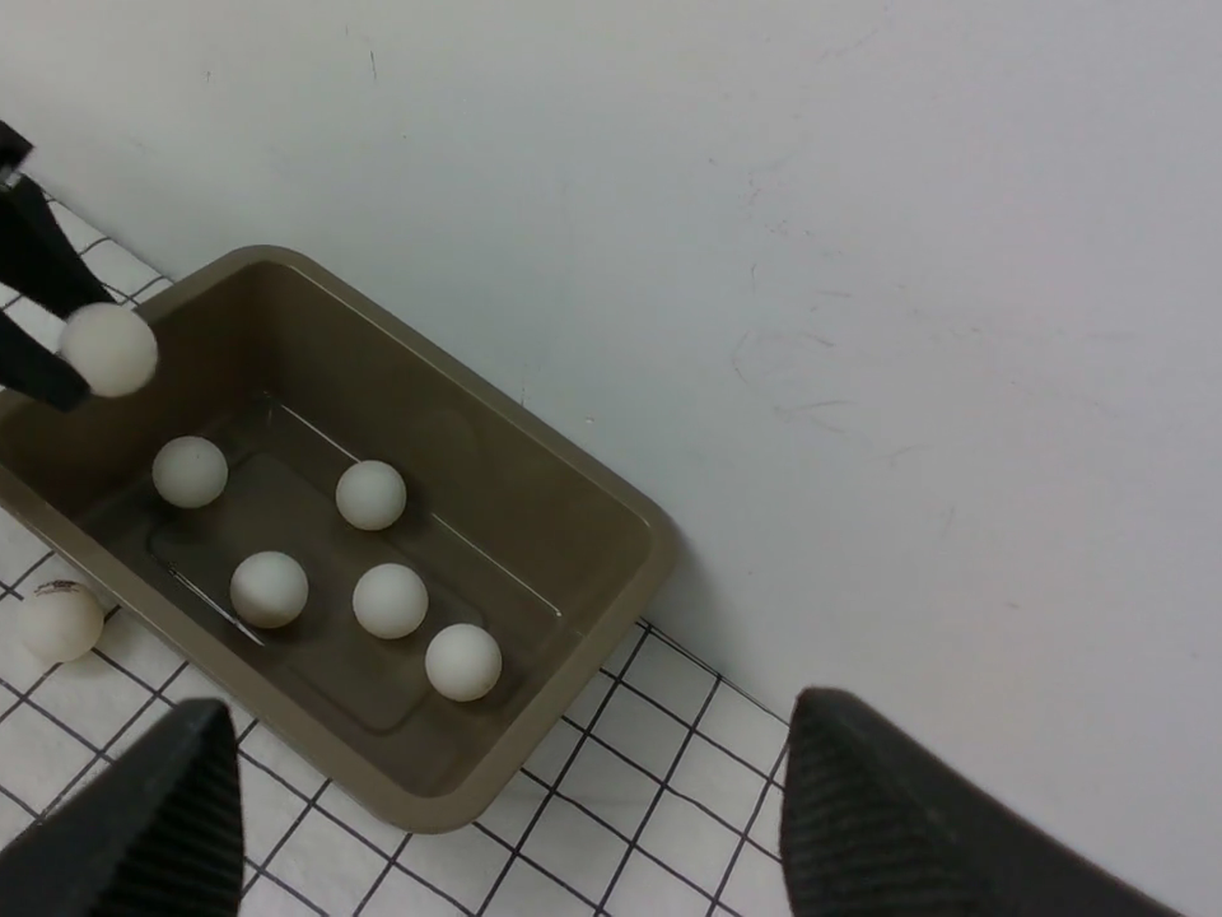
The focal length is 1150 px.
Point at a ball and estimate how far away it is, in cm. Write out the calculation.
Position in the image: (110, 348)
Opposite edges: (77, 310), (143, 386)
Apparent size = √((143 − 77)² + (386 − 310)²) = 101 px
Physical size ≈ 4.1 cm
Depth = focal length × physical size / apparent size = 1150 × 4.1 / 101 = 46.7 cm
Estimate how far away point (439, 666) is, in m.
0.604
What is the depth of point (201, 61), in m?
0.635
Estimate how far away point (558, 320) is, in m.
0.592
